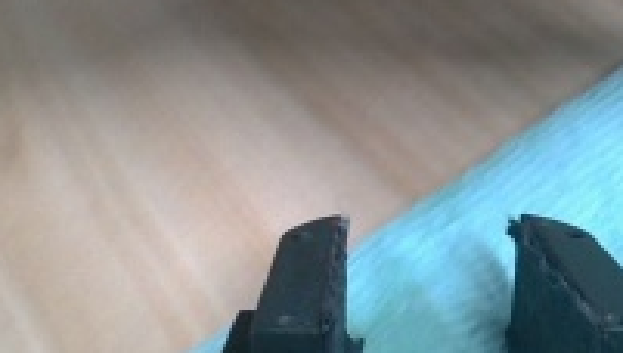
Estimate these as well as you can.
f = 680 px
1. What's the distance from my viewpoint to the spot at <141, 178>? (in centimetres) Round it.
Approximately 14 centimetres.
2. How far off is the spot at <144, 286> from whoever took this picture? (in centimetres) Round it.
Roughly 12 centimetres from the viewpoint.
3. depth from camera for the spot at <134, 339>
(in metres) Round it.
Looks like 0.12 metres.
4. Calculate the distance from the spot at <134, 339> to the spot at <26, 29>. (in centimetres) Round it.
About 9 centimetres, straight-line.
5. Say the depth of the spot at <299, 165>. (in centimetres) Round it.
The camera is 14 centimetres from the spot at <299, 165>.
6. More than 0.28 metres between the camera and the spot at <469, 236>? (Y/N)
N
